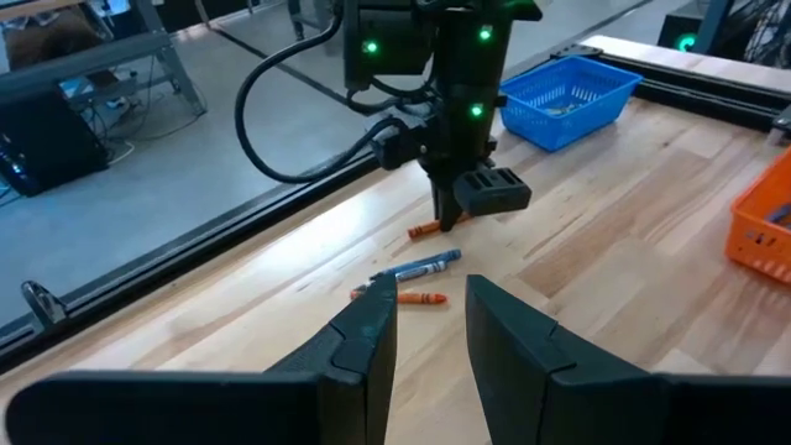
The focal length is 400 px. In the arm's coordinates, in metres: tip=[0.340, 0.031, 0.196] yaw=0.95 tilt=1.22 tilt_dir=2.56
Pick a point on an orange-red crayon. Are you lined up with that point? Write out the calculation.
Orange-red crayon: pixel (427, 229)
Spot straight below the gripper: below the picture
Gap right in the picture ≈ -0.001 m
Gap up in the picture ≈ 0.249 m
Picture right, in the arm's axes = (cos(yaw), sin(yaw)) = (cos(0.95), sin(0.95)) = (0.582, 0.813)
Picture up, in the arm's axes = (-sin(yaw), cos(yaw)) = (-0.813, 0.582)
Move = gap right * picture right + gap up * picture up = -0.001 * (0.582, 0.813) + 0.249 * (-0.813, 0.582) = (-0.203, 0.144) m
Goal = tip + move = (0.340, 0.031) + (-0.203, 0.144) = (0.137, 0.175) m
Distance to move = sqrt((-0.203)^2 + 0.144^2) = 0.249 m
Lined up (within 0.02 m)? 0.249 >= 0.02, so no
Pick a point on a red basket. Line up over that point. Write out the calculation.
Red basket: pixel (759, 239)
Spot straight below the gripper: below the picture
Gap right in the picture ≈ 0.261 m
Gap up in the picture ≈ 0.163 m
Picture right, in the arm's axes = (cos(yaw), sin(yaw)) = (cos(0.95), sin(0.95)) = (0.582, 0.813)
Picture up, in the arm's axes = (-sin(yaw), cos(yaw)) = (-0.813, 0.582)
Move = gap right * picture right + gap up * picture up = 0.261 * (0.582, 0.813) + 0.163 * (-0.813, 0.582) = (0.019, 0.307) m
Goal = tip + move = (0.340, 0.031) + (0.019, 0.307) = (0.359, 0.338) m
Distance to move = sqrt(0.019^2 + 0.307^2) = 0.308 m
Lined up before the move (within 0.02 m)? 0.308 >= 0.02, so no
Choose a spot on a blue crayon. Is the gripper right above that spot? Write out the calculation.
Blue crayon: pixel (451, 255)
Spot straight below the gripper: below the picture
Gap right in the picture ≈ 0.020 m
Gap up in the picture ≈ 0.209 m
Picture right, in the arm's axes = (cos(yaw), sin(yaw)) = (cos(0.95), sin(0.95)) = (0.582, 0.813)
Picture up, in the arm's axes = (-sin(yaw), cos(yaw)) = (-0.813, 0.582)
Move = gap right * picture right + gap up * picture up = 0.020 * (0.582, 0.813) + 0.209 * (-0.813, 0.582) = (-0.158, 0.138) m
Goal = tip + move = (0.340, 0.031) + (-0.158, 0.138) = (0.182, 0.169) m
Distance to move = sqrt((-0.158)^2 + 0.138^2) = 0.210 m
Lined up (within 0.02 m)? 0.210 >= 0.02, so no
